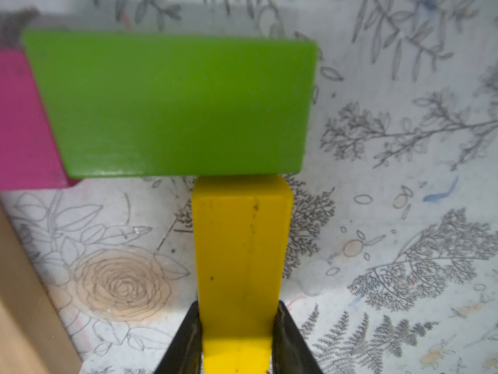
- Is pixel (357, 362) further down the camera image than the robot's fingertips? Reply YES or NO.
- YES
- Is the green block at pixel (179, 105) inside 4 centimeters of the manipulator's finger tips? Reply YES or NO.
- NO
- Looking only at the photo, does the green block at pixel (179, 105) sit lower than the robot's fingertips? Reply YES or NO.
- NO
